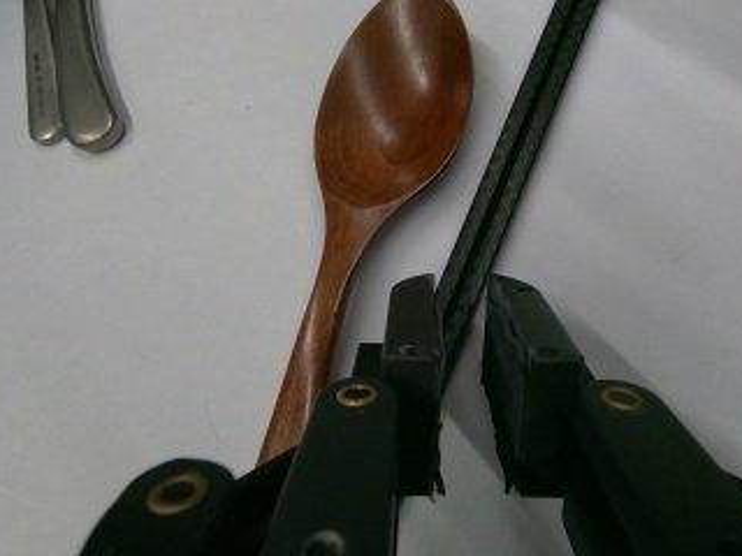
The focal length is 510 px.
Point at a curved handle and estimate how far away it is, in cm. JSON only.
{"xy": [91, 121], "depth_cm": 16.2}
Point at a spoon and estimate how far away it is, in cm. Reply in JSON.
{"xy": [397, 89], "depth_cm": 13.1}
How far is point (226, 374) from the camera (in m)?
0.13
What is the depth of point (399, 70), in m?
0.13
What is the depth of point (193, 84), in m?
0.17
